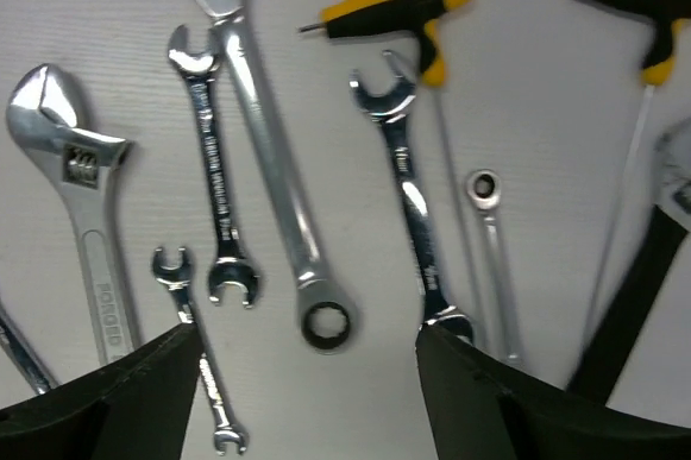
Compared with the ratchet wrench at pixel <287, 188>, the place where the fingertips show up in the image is lower.
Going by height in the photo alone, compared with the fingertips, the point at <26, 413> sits lower.
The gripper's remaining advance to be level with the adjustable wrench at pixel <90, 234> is 11cm.
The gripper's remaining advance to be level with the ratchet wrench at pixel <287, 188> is 12cm.
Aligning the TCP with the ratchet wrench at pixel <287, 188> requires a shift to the left.
